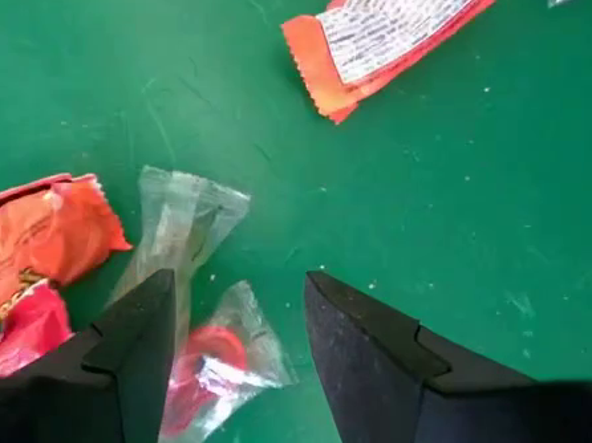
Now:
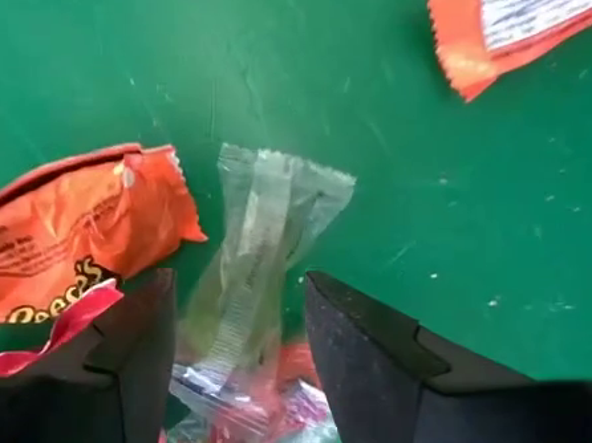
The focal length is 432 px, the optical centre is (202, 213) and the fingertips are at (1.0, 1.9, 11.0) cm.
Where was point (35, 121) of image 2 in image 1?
out of view
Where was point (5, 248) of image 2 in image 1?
out of view
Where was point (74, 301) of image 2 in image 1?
[19, 304]
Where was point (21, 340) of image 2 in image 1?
out of view
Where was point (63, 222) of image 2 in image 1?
[8, 241]
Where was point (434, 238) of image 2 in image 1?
[319, 236]
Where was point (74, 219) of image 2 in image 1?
[17, 238]
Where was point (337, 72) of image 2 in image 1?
[230, 105]
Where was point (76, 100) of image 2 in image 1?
[17, 140]
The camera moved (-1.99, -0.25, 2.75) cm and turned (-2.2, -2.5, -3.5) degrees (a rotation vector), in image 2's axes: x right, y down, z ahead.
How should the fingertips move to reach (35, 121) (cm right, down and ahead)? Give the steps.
Match in image 1: out of view, so can't triangulate
Depth ≈ 12.4 cm
Right of the camera = (x - centre x) · depth / focal length = (35 - 202) · 12.4 / 432 = -4.8 cm
Down from the camera = (y - centre y) · depth / focal length = (121 - 213) · 12.4 / 432 = -2.6 cm
Offset = (right, down, depth) - fingertips = (-4.8, -2.6, 12.4) - (1.0, 1.9, 11.0) = (-5.8, -4.5, 1.4) cm
Would closing now pinch that exact spot? no
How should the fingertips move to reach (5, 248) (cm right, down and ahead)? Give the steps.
Match in image 1: out of view, so can't triangulate
Depth ≈ 10.9 cm
Right of the camera = (x - centre x) · depth / focal length = (5 - 202) · 10.9 / 432 = -5.0 cm
Down from the camera = (y - centre y) · depth / focal length = (248 - 213) · 10.9 / 432 = 0.9 cm
Offset = (right, down, depth) - fingertips = (-5.0, 0.9, 10.9) - (1.0, 1.9, 11.0) = (-6.0, -1.0, -0.1) cm
Would closing now pinch that exact spot? no
